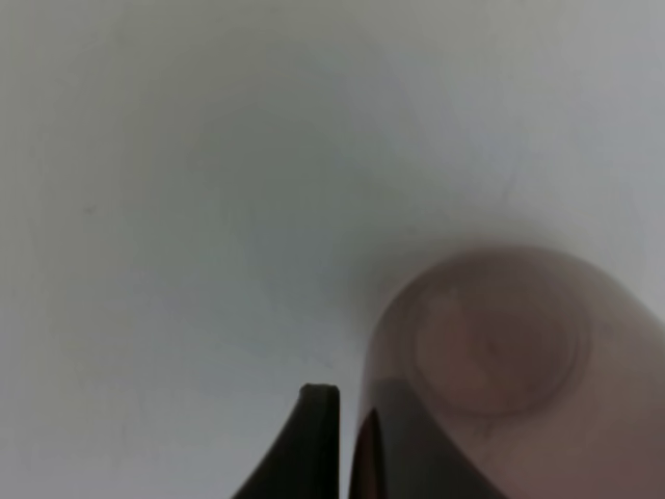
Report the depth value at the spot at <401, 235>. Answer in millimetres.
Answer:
141 mm
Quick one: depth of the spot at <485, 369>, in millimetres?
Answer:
154 mm
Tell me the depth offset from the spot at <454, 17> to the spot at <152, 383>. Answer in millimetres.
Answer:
22 mm
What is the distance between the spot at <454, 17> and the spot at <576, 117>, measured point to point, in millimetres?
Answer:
33 mm
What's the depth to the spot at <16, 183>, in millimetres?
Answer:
131 mm
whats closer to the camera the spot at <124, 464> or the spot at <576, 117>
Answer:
The spot at <576, 117>
